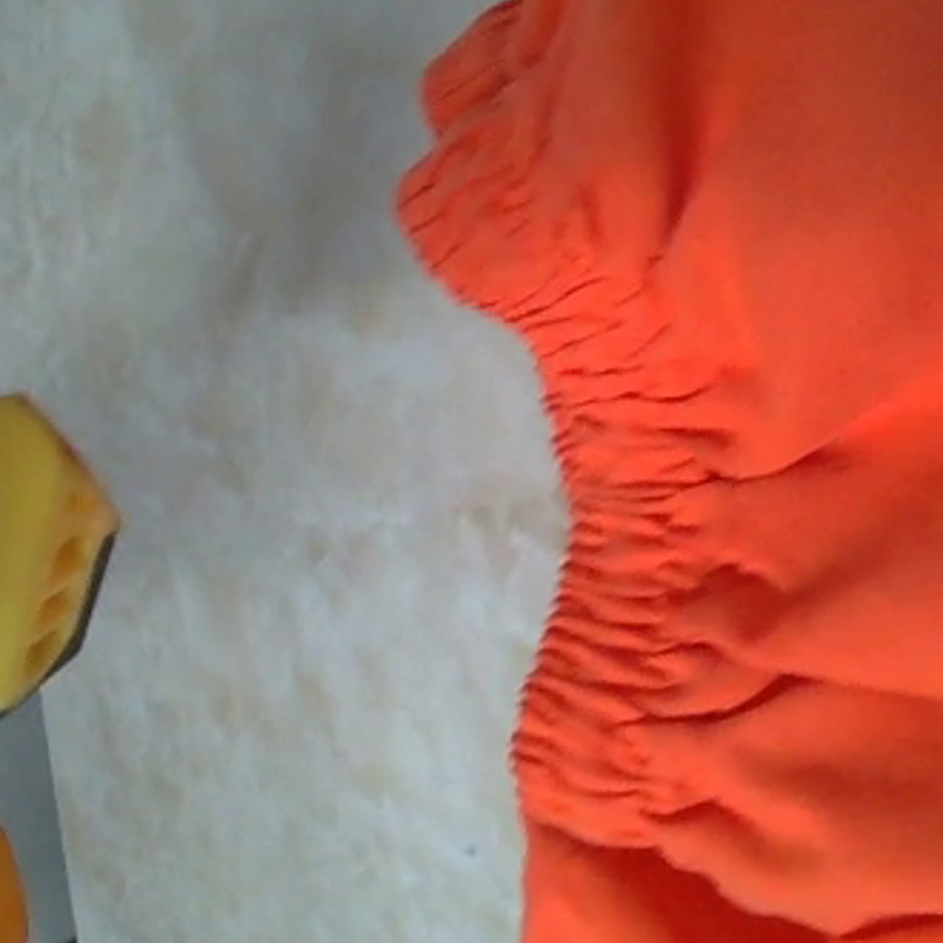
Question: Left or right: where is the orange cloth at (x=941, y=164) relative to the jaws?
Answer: Right.

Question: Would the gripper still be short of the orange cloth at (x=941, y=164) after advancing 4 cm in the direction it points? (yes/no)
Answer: Yes.

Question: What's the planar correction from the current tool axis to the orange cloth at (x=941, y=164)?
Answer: Right 4.7 cm and up 4.6 cm.

